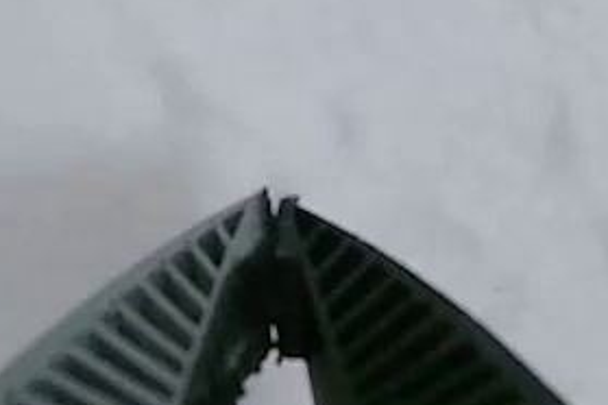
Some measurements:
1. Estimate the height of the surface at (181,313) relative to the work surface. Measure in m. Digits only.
0.033
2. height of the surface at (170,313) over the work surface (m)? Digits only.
0.035
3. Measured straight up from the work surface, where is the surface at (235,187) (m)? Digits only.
0.000
